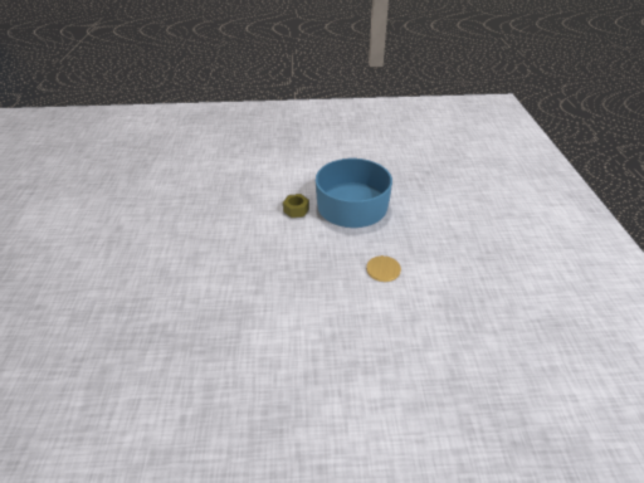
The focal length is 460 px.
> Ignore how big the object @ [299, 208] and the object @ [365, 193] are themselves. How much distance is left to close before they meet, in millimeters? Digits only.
5
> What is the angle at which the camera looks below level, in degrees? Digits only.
42
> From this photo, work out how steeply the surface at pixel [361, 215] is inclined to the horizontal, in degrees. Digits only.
87
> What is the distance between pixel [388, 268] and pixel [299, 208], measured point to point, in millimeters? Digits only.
74
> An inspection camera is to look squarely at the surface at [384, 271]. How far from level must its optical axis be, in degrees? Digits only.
90
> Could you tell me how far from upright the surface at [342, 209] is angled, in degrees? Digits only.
2
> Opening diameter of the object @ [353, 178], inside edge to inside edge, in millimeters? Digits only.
49
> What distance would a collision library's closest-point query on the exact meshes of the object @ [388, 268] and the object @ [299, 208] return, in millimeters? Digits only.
60
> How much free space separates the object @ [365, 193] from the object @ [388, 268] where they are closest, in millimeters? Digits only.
30
